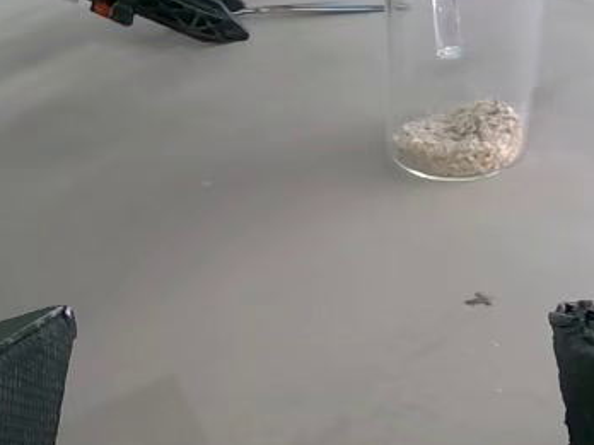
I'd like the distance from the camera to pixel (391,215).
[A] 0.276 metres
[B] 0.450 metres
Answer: A
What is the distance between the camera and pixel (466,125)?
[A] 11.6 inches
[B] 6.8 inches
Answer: A
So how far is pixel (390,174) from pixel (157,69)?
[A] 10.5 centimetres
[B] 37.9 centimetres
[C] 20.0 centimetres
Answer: C
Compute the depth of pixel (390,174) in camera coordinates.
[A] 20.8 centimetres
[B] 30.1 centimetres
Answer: B
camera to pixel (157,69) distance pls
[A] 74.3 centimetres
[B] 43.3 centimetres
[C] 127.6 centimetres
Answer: B
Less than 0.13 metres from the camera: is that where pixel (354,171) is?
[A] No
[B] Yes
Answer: A
